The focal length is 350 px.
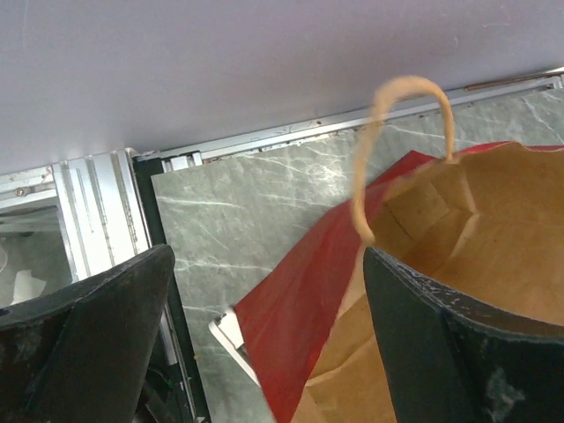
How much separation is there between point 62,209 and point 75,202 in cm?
1.7

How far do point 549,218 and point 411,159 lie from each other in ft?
0.597

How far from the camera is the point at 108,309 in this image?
9.5cm

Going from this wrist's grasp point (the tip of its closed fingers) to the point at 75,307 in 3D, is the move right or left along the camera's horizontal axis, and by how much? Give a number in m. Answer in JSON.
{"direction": "left", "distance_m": 0.050}

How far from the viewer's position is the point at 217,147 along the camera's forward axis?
0.476 m

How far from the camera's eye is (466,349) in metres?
0.067

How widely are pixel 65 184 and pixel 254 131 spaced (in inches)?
9.82

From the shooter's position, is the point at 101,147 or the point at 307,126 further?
the point at 307,126

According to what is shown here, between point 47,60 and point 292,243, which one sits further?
point 292,243

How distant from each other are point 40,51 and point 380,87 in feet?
1.180

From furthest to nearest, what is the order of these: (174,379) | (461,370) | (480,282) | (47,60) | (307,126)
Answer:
(307,126), (174,379), (480,282), (47,60), (461,370)

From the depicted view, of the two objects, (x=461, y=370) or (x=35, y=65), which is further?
(x=35, y=65)

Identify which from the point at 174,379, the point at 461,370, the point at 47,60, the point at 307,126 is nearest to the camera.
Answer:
the point at 461,370

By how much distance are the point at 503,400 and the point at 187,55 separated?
27.0 cm

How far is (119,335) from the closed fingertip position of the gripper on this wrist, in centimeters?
7.1

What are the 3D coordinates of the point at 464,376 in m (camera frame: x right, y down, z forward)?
(0.036, 0.032, 0.066)

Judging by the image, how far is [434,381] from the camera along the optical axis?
7.9 cm

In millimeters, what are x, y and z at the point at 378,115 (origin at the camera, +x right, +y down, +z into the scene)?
(140, -141, 495)

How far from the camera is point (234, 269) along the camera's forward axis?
450mm

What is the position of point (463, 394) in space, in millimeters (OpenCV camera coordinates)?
(36, 35, 67)

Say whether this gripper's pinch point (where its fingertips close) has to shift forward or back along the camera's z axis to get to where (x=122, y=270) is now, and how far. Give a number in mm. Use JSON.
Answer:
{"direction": "back", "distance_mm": 40}

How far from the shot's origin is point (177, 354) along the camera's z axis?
0.435m

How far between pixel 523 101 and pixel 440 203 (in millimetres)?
223

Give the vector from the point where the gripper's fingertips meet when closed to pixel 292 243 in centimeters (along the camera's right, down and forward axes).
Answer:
(1.3, 2.1, 31.3)

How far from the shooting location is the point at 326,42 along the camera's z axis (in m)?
0.289

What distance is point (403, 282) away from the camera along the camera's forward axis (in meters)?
0.107

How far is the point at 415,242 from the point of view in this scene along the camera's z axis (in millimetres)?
485
